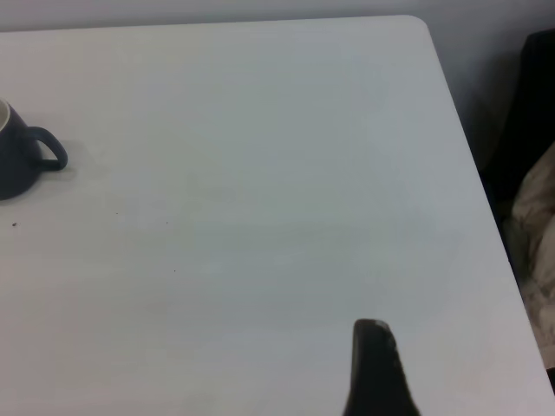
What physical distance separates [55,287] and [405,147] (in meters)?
0.41

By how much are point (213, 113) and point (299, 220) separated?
0.19 m

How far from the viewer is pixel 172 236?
0.56m

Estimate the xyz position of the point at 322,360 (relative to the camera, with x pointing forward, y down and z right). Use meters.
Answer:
(0.484, 0.135, 0.045)

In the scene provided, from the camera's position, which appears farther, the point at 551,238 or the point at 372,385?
the point at 551,238

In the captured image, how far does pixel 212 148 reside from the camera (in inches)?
24.66

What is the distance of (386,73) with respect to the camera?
0.69 m

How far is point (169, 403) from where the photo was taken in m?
0.47

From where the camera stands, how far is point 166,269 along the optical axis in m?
0.54

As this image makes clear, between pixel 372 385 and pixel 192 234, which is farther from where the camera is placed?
pixel 192 234

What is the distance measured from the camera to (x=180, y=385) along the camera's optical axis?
474mm

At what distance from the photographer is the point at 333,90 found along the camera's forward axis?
0.68 m

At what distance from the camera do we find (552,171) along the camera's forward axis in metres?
0.84

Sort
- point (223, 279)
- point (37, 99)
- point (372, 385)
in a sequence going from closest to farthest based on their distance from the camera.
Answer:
point (372, 385) < point (223, 279) < point (37, 99)

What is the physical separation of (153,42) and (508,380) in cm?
59.6

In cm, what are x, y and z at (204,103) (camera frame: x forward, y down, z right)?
(66.7, -13.8, -8.7)

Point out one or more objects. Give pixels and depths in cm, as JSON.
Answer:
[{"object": "grey cup", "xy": [17, 160], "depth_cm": 55.5}]

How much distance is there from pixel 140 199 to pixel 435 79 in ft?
1.32
